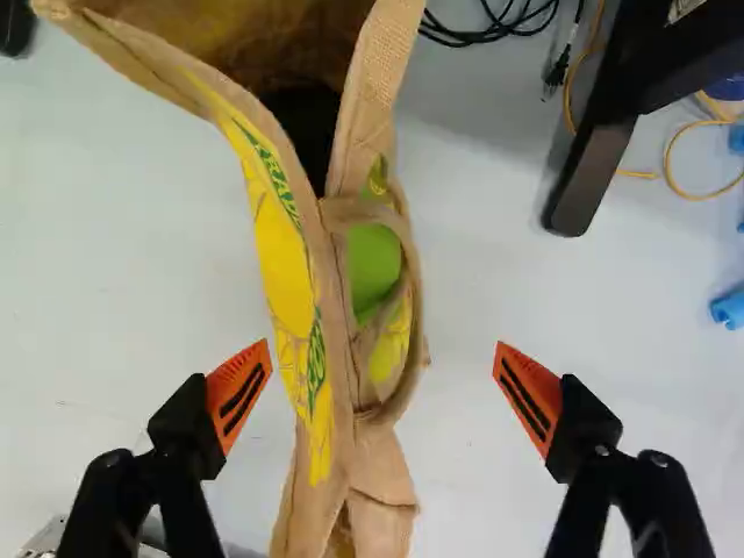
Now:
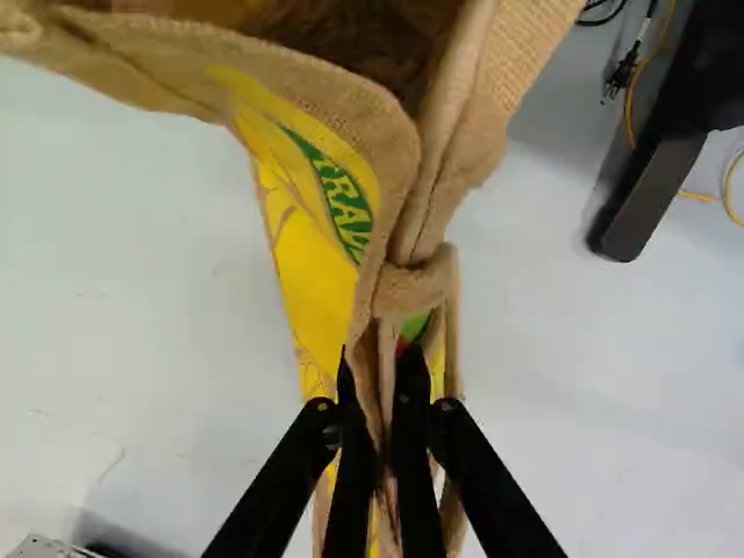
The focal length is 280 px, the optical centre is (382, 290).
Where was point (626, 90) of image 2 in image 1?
[563, 87]
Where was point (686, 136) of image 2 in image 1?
[616, 121]
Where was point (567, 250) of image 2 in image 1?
[524, 230]
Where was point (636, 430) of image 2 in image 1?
[607, 392]
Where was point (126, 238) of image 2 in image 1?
[137, 243]
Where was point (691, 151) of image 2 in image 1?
[622, 135]
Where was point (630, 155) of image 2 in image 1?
[572, 143]
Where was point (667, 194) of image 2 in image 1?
[605, 174]
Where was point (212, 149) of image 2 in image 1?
[208, 162]
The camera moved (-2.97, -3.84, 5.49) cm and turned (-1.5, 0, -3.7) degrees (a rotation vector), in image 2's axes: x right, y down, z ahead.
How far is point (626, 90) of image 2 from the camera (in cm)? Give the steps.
In image 1: (563, 87)
Lens distortion: too large to triangulate
Estimated depth: about 38.5 cm
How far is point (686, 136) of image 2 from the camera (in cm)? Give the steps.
In image 1: (616, 121)
Lens distortion: too large to triangulate
Estimated depth: about 35.1 cm
